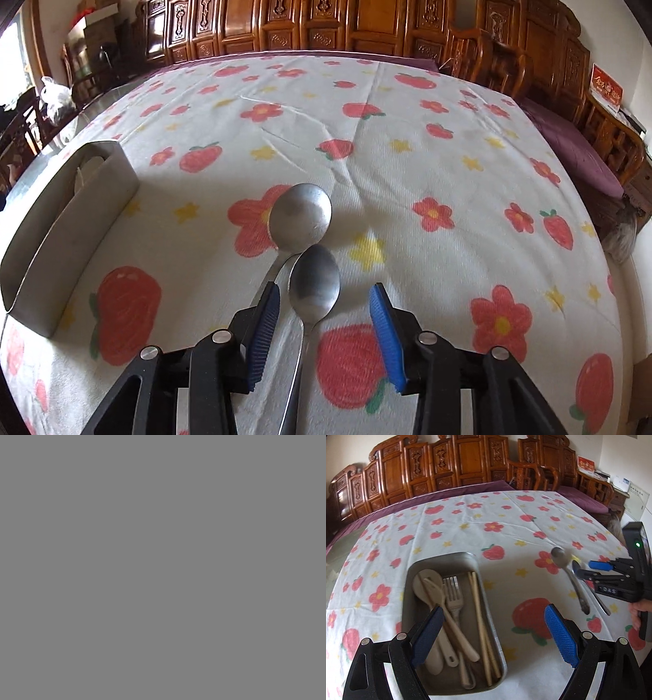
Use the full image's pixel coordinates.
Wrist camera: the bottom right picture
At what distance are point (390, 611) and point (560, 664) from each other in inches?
12.10

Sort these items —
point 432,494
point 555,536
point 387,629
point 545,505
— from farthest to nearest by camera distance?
point 432,494, point 545,505, point 555,536, point 387,629

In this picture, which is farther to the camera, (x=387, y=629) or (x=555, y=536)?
(x=555, y=536)

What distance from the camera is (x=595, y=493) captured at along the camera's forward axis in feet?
3.149

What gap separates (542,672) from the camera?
0.150 metres

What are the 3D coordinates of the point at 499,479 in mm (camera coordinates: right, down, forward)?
(82, -786, 1108)

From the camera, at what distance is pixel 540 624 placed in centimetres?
20.3

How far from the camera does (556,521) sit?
415mm

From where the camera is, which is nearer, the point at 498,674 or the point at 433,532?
the point at 498,674

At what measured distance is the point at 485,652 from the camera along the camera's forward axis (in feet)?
0.567

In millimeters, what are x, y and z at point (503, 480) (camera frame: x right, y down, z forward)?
(119, -791, 1115)

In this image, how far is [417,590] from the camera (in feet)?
0.728

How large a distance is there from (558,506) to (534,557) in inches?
14.30

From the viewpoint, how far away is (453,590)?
0.757ft

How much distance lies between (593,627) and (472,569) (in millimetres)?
249

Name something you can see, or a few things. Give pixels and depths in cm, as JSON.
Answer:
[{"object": "carved wooden bench", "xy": [457, 460], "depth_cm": 94.3}]

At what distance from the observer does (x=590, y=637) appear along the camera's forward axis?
0.207 ft
